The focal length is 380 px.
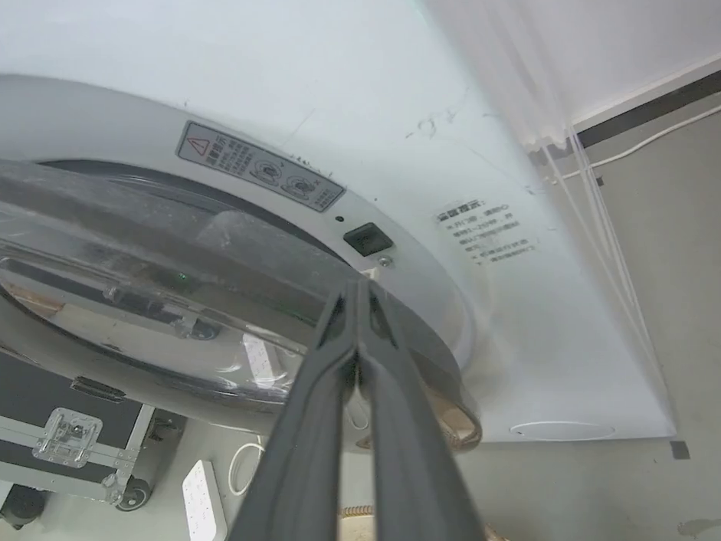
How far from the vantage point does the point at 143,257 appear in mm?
118

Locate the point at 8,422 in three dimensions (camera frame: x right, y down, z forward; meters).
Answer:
(-0.810, 0.352, 0.810)

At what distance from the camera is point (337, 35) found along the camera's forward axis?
10.6 centimetres

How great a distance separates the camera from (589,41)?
0.576 metres

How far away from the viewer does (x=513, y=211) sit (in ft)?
0.503

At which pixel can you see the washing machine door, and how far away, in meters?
(89, 234), 0.114 meters

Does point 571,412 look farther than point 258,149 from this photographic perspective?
Yes

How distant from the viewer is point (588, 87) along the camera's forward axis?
25.06 inches

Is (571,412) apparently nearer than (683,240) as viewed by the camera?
Yes

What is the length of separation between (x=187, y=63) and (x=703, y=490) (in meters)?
0.615

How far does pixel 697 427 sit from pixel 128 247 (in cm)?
60.8

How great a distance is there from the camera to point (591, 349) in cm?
24.8

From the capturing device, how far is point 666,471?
44.2cm

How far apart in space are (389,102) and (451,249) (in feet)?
0.260

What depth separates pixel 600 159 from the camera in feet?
2.341

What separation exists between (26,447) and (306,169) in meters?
1.109

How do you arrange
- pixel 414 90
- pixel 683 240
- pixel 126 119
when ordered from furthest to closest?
pixel 683 240, pixel 126 119, pixel 414 90

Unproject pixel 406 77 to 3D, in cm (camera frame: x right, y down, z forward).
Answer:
(1.4, -5.9, 11.4)
